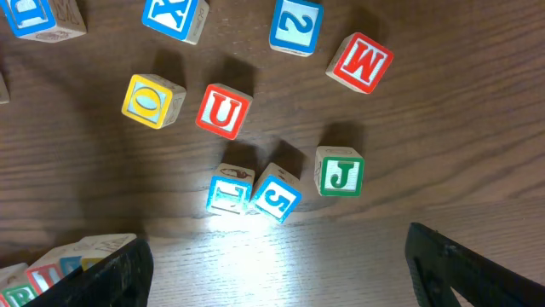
To tow the blue cube near [174, 17] toward the nearer side edge of the picture, do you pull it left?
(A) yes (B) no
A
Which way would a fan aimed from the green cube near [339, 165] at the blue cube near [174, 17] push the air, right or left as seen by the camera?
(A) right (B) left
B
